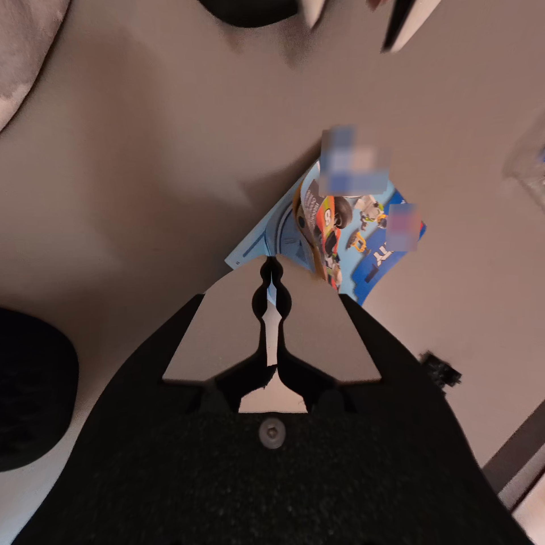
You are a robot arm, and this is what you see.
viewer distance to point x=6, y=455:
7 inches
point x=304, y=213 distance from point x=415, y=148:
5 inches
point x=415, y=148 z-depth:
7 inches
point x=381, y=111 distance from viewpoint:
7 inches
Distance (point x=343, y=476, point x=15, y=423):
10 inches
